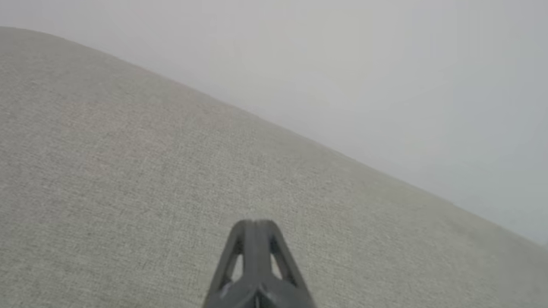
In camera coordinates, the point at x=140, y=57 has a depth of 526 millimeters.
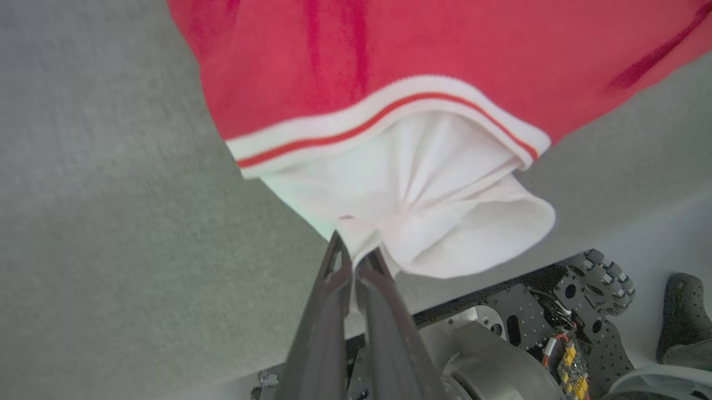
In camera coordinates, the point at x=631, y=154 has a depth of 157 millimeters.
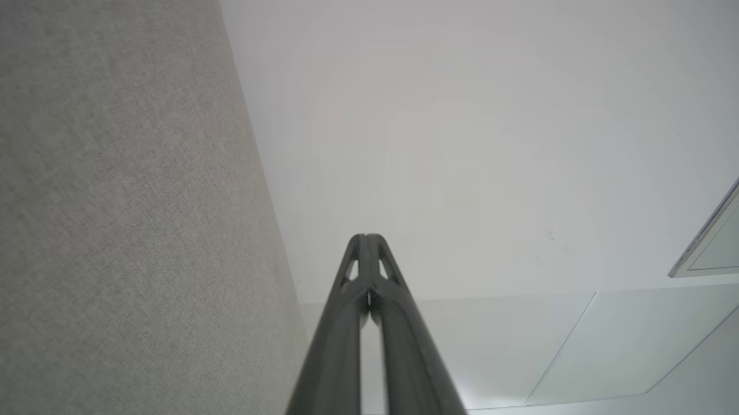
In camera coordinates, the point at x=213, y=221 has a depth of 229 millimeters.
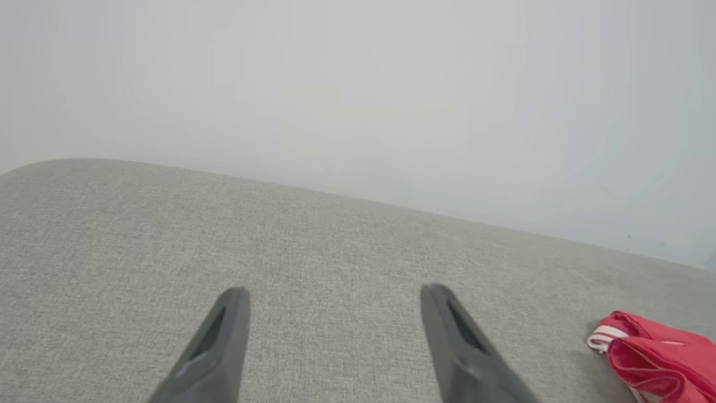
In camera coordinates, the point at x=358, y=187 has a depth of 586 millimeters.
